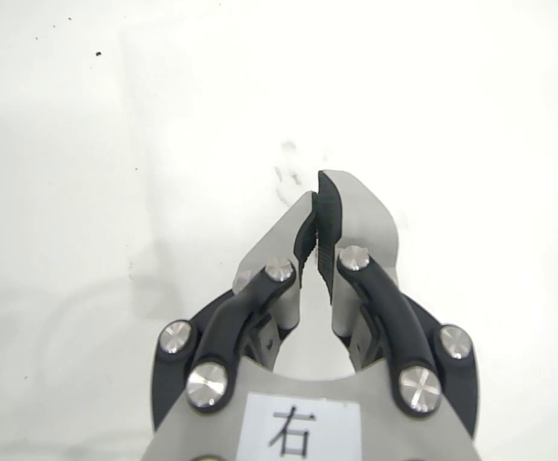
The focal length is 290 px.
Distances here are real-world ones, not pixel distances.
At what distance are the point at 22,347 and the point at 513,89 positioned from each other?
0.34 m

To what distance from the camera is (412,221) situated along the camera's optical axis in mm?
165

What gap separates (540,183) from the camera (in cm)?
17.0

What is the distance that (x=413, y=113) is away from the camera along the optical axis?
0.17m

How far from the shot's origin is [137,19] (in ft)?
0.55

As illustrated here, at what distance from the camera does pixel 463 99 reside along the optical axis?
0.17 m

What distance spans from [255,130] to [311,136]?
3.3cm

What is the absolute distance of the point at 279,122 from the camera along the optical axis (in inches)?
6.54

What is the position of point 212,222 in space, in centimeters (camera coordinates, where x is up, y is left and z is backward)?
(0.5, 3.4, -16.2)

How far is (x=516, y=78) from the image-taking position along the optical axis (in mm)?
174

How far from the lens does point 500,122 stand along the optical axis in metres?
0.17

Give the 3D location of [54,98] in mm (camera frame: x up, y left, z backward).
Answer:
(76, 131, -164)

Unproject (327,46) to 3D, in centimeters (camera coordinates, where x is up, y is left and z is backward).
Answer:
(11.8, -3.3, -17.0)

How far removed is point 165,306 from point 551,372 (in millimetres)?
227

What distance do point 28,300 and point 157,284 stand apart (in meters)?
0.07

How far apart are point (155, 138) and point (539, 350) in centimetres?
25.9

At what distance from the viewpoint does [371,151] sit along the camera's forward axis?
0.17 meters

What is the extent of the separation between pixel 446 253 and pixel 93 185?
204 millimetres
